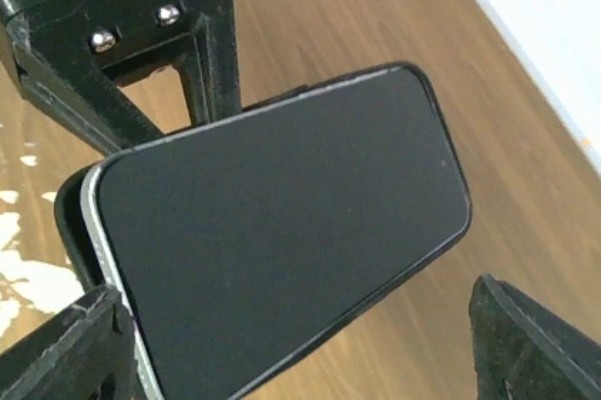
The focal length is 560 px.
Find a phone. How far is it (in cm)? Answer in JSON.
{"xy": [251, 231], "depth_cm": 15.8}
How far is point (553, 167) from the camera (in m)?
0.492
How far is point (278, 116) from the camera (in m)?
0.174
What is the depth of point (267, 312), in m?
0.156
